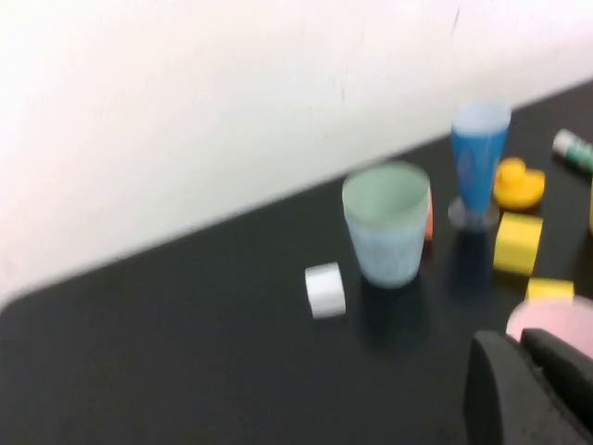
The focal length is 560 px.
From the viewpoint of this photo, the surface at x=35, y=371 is 54.9 centimeters away.
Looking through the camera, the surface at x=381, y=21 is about 62.3 centimeters away.
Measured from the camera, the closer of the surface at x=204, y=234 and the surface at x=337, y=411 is the surface at x=337, y=411.
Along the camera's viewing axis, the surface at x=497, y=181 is 62.7 centimeters out.
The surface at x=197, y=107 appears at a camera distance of 59.5 centimeters.
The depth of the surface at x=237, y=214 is 69.1 centimeters.
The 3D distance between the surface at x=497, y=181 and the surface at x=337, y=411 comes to 32.0 centimeters.
